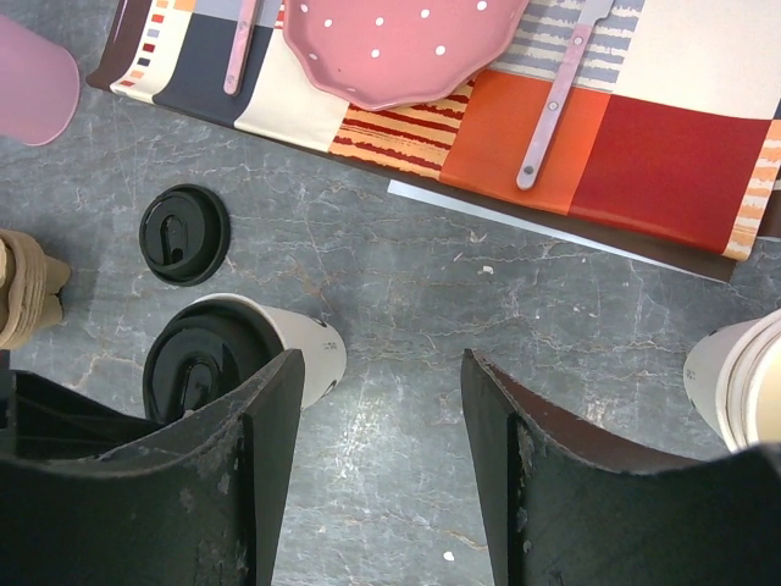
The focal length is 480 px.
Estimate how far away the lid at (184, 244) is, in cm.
41.4
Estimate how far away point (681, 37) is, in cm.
30.2
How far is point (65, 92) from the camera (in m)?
0.460
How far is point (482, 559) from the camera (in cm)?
32.7
